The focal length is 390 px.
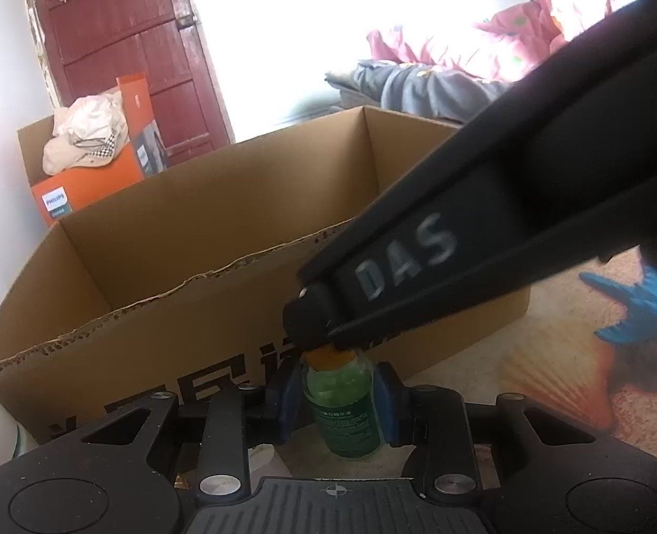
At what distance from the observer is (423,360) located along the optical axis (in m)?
0.218

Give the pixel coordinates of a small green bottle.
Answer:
(345, 407)

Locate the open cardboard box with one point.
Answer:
(210, 267)

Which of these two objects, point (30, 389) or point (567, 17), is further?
point (567, 17)

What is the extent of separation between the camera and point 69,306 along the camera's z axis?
0.256 metres

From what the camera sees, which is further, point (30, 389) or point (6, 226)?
point (6, 226)

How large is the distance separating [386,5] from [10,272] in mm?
2100

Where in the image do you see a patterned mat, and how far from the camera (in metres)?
(574,378), 0.187 metres

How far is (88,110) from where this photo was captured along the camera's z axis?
3.745 ft

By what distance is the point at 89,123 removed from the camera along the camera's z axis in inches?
43.21

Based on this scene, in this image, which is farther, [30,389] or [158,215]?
[158,215]

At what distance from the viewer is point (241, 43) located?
1692mm

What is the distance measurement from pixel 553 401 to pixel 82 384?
235mm

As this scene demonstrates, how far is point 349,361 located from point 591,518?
111mm

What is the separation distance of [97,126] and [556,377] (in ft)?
4.451

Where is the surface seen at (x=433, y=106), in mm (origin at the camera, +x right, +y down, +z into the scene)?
(194, -301, 679)

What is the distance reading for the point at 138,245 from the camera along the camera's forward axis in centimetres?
33.0

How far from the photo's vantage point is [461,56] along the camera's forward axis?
0.758 metres

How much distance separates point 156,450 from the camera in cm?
7.2

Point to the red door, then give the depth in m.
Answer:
(125, 35), 1.476 m

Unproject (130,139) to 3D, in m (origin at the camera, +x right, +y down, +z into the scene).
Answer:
(-0.610, -0.394, 1.073)
